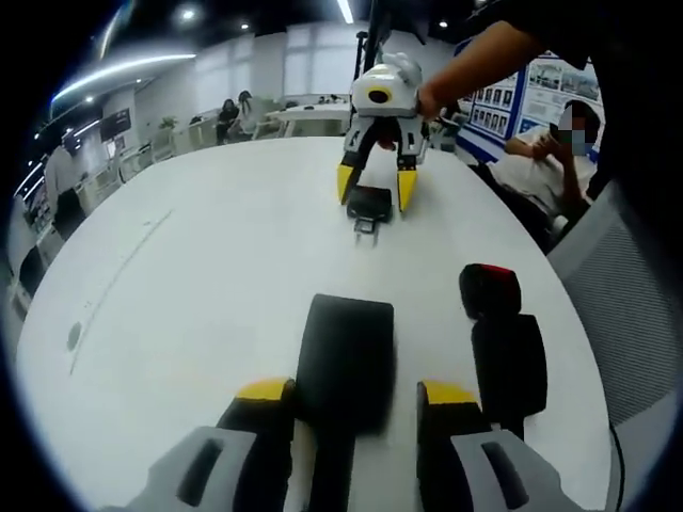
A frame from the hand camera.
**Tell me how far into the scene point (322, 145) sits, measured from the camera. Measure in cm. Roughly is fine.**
Roughly 49cm.

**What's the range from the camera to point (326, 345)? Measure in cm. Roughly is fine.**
I'd estimate 11cm.

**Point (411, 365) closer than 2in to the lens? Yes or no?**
no

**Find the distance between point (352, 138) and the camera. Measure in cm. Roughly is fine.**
25cm.

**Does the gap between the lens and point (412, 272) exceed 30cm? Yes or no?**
no

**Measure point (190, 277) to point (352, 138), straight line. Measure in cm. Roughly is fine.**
About 25cm.

